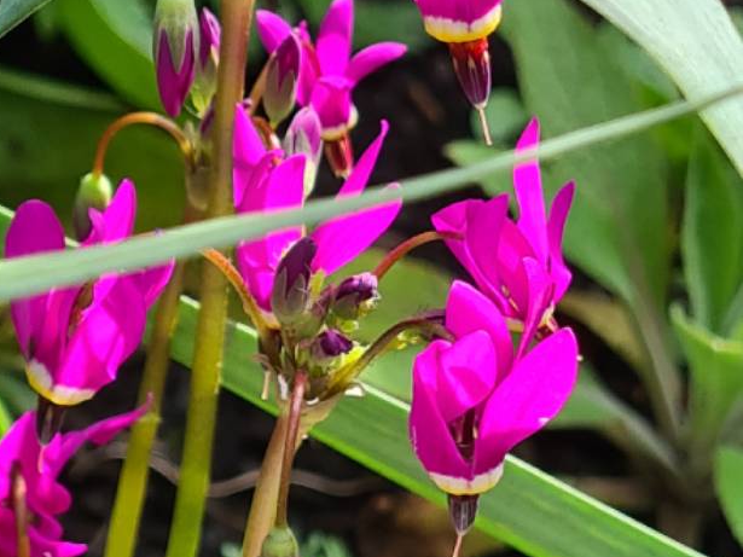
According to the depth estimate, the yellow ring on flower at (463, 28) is 19.0 centimetres from the camera.
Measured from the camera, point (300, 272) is 17.9 centimetres away.
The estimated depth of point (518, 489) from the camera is 21.5 centimetres.
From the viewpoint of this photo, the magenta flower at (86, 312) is 19.4 centimetres away.
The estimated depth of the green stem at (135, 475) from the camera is 21.9 centimetres.
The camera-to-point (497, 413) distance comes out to 18.2 centimetres.
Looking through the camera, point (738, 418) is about 35.1 centimetres away.
